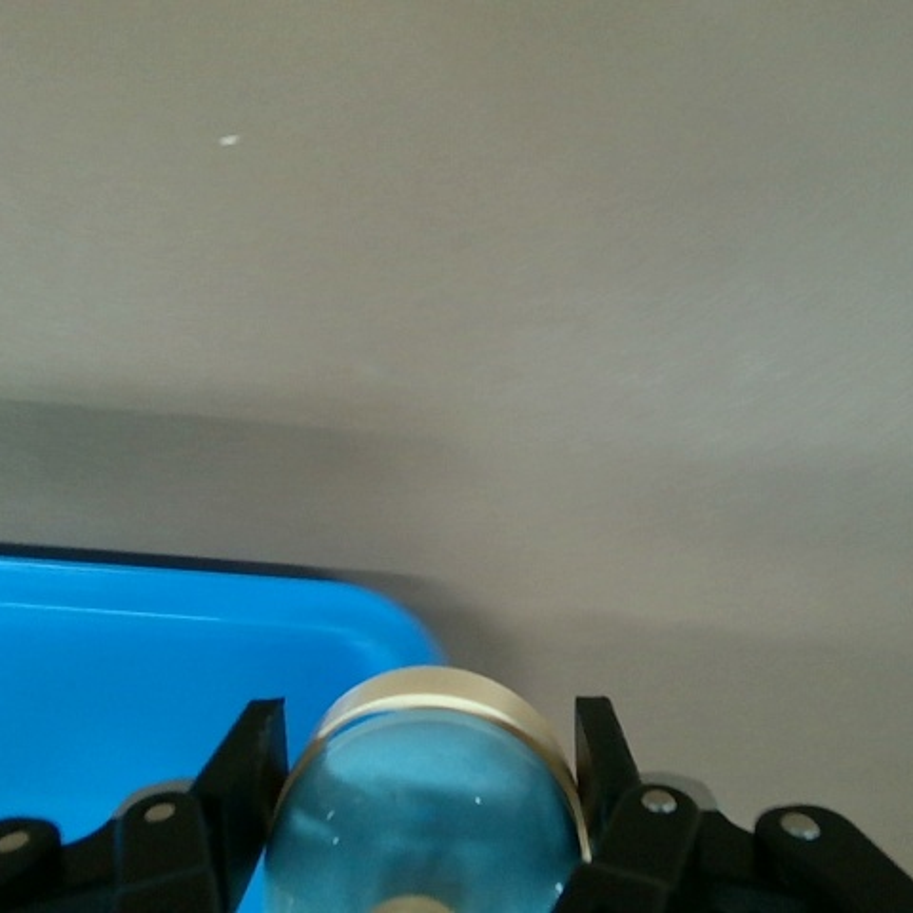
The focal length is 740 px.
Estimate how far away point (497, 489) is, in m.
0.235
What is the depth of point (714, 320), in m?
0.233
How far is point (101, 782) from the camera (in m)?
0.236
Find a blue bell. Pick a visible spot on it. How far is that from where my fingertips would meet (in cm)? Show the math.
Where the fingertips would meet: at (427, 727), depth: about 16.4 cm
Blue bell: at (427, 816), depth: about 11.9 cm
Ahead = object depth - fingertip depth = 11.9 - 16.4 = -4.5 cm
Right of the fingertips: about 0.3 cm
Down from the fingertips: about -0.1 cm
Total distance = sqrt(ahead^2 + right^2 + down^2) = sqrt((-4.5)^2 + 0.3^2 + (-0.1)^2) = 4.5 cm
